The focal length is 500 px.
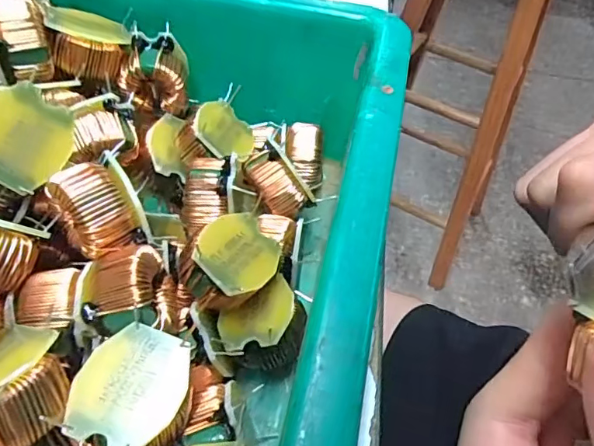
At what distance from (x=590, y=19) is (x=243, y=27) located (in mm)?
2469

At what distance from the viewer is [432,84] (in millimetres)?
1628

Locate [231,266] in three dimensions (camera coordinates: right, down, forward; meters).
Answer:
(-0.020, 0.014, 0.154)

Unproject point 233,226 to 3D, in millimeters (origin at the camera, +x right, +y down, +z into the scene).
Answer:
(-21, 1, 164)

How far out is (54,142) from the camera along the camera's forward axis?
0.150m

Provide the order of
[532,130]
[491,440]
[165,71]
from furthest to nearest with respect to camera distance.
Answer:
[532,130] > [165,71] > [491,440]

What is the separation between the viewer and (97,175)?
0.144 metres

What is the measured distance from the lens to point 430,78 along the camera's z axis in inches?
63.64

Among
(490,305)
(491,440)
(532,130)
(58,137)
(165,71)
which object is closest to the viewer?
(491,440)

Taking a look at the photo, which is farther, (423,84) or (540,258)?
(423,84)

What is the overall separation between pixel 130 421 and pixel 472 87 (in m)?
1.689

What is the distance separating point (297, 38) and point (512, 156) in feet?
4.502

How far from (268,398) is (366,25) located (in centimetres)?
14.4

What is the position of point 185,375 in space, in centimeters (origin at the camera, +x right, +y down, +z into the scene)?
(-2.8, 3.8, 12.6)

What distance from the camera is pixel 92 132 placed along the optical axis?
6.95 inches

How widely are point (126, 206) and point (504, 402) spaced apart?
115 mm

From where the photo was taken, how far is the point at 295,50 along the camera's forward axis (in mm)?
215

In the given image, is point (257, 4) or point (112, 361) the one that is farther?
point (257, 4)

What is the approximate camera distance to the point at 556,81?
1.772m

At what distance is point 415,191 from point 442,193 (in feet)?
0.269

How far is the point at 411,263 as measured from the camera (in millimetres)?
1146

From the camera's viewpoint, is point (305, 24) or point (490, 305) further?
point (490, 305)

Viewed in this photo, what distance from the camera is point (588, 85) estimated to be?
1.780 m
